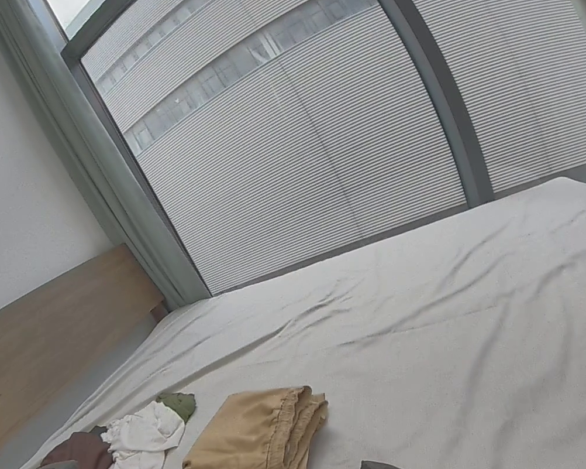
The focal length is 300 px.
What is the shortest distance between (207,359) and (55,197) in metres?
1.183

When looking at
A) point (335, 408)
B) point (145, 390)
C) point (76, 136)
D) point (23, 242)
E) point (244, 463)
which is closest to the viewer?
point (244, 463)

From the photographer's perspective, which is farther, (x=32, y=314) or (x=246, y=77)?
(x=246, y=77)

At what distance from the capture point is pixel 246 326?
0.961 meters

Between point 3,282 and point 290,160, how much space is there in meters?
1.320

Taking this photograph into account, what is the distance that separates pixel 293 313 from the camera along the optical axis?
914mm

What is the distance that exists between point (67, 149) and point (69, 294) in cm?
80.6

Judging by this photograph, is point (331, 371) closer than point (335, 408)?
No

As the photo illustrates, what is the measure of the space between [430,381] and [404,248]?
64.9 centimetres

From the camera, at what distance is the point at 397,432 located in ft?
1.233

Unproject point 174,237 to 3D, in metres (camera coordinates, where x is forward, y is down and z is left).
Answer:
(1.561, -0.001, 0.626)

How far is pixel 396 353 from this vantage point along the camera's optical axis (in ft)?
1.808

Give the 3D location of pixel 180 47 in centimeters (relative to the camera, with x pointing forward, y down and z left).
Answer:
(133.0, -92.1, 47.7)

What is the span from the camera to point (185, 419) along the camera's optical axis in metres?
0.570

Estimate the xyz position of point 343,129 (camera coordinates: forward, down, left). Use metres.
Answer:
(1.329, -0.444, -0.221)

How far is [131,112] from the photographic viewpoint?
1452 millimetres

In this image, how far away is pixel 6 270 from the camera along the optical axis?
0.865 meters

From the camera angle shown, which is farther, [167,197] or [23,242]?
[167,197]

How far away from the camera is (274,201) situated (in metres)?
1.447

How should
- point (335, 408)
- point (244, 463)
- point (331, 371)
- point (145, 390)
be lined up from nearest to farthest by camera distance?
point (244, 463), point (335, 408), point (331, 371), point (145, 390)

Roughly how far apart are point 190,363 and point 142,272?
851 millimetres

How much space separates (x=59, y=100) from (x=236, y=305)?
1.388 meters

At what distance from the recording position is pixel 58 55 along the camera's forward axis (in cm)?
126.1
